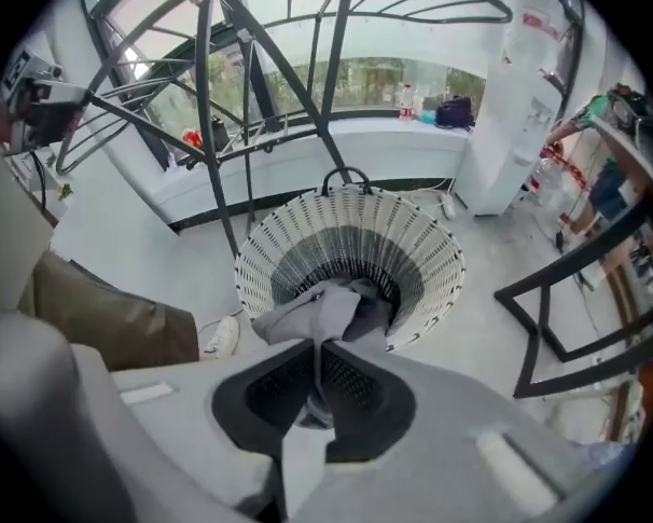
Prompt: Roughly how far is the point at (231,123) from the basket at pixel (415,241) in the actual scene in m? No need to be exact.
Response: 1.35

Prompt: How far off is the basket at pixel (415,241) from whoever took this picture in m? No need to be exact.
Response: 0.37

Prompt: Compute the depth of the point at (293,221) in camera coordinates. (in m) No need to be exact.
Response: 0.43

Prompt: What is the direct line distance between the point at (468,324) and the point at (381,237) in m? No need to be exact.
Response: 0.54

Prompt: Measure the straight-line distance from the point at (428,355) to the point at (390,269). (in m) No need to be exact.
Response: 0.37

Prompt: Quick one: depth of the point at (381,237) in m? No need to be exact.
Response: 0.46

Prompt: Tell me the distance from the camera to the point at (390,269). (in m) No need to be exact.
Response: 0.52

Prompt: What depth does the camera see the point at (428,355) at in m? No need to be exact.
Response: 0.50

